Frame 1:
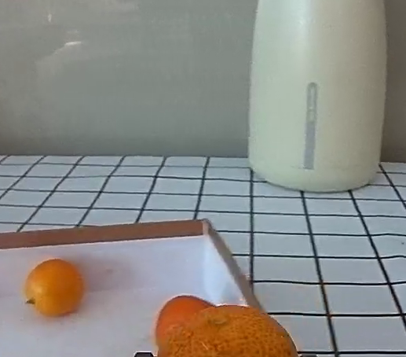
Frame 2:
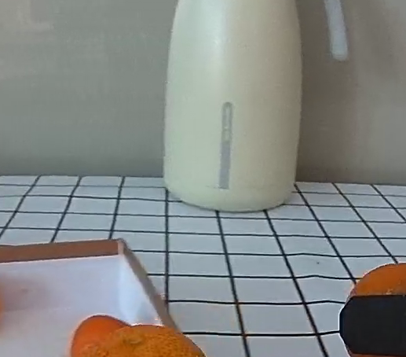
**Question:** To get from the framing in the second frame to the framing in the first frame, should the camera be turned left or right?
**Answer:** left

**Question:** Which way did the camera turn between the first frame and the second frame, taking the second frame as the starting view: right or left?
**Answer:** left

